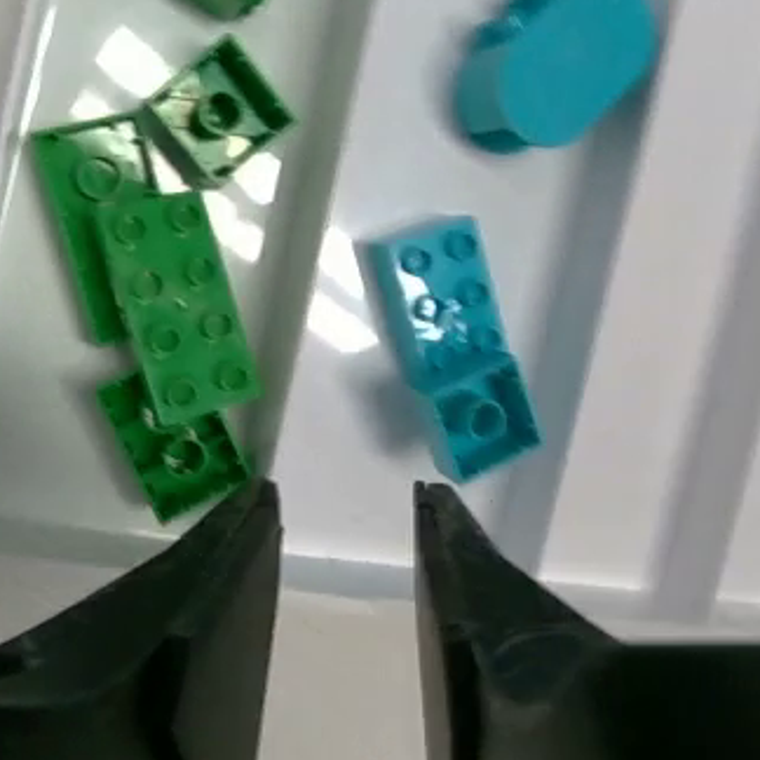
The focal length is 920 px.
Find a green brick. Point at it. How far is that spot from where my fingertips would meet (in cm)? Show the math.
Where the fingertips would meet: at (345, 502), depth ≈ 14.9 cm
Green brick: at (216, 113), depth ≈ 27.1 cm
Ahead = object depth - fingertip depth = 27.1 - 14.9 = 12.2 cm
Right of the fingertips ≈ -4.2 cm
Down from the fingertips ≈ -10.1 cm
Straight-line distance = √(ahead² + right² + down²) = √(12.2² + (-4.2)² + (-10.1)²) = 16.4 cm
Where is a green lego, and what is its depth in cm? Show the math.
Pixel: (165, 261)
Edge pixels: (142, 194), (210, 412)
Span in the image = √((210 - 142)² + (412 - 194)²) = 228 px
Physical span ≈ 6.4 cm
Distance from the camera = focal length · physical span / span in the image = 920 · 6.4 / 228 = 25.8 cm
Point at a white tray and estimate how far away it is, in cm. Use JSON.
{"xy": [728, 277], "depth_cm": 36.0}
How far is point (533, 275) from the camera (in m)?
0.330
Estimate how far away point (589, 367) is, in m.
0.312
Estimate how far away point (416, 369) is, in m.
0.303
